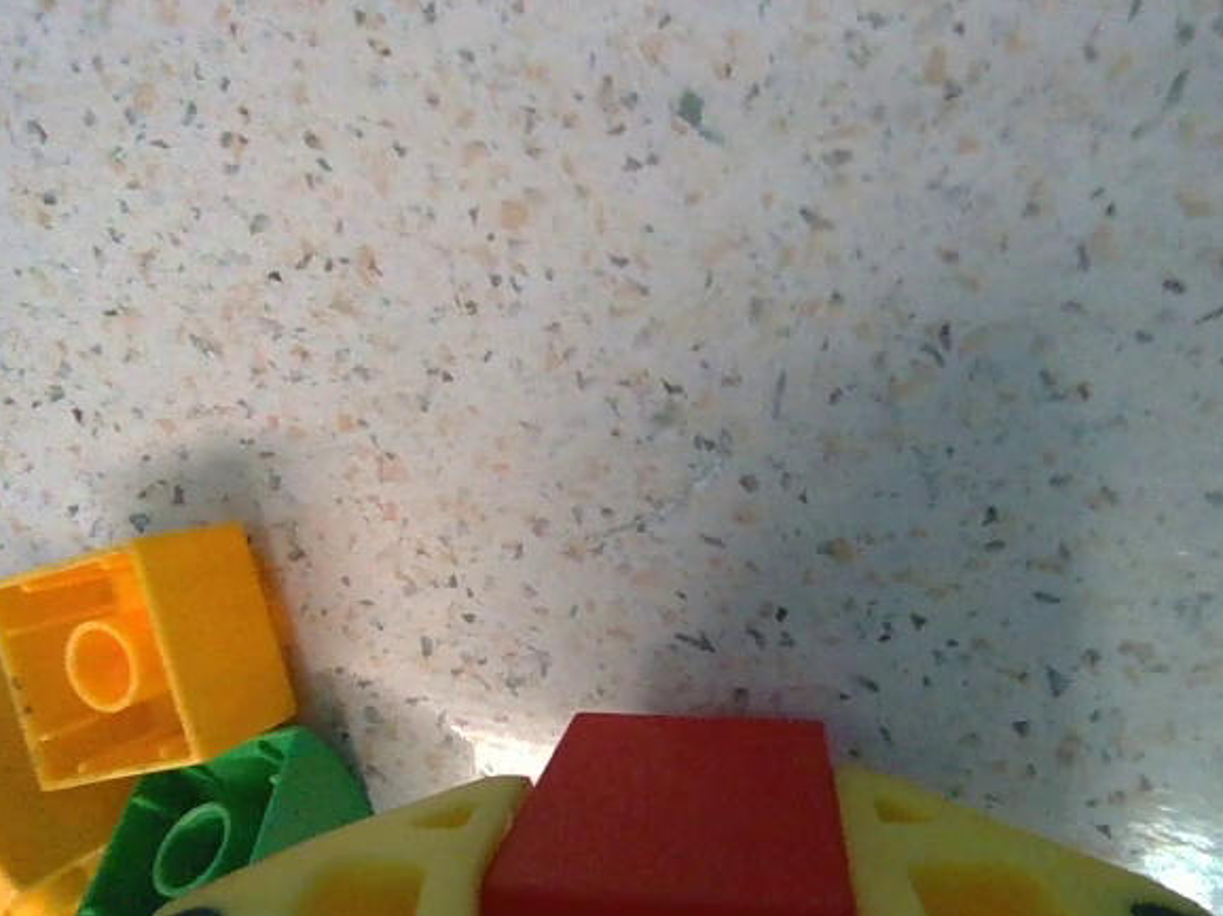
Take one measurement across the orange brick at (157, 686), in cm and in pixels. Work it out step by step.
Physical size ≈ 3.1 cm
Edge pixels: (116, 547), (182, 766)
Apparent size = √((182 - 116)² + (766 - 547)²) = 229 px
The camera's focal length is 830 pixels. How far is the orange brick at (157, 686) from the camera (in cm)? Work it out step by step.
Distance from the camera = focal length · physical size / apparent size = 830 · 3.1 / 229 = 11.2 cm
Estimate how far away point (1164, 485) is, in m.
0.09
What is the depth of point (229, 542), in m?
0.12
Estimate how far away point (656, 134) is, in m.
0.10
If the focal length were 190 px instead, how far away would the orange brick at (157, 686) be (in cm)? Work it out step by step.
Distance from the camera = focal length · physical size / apparent size = 190 · 3.1 / 229 = 2.6 cm
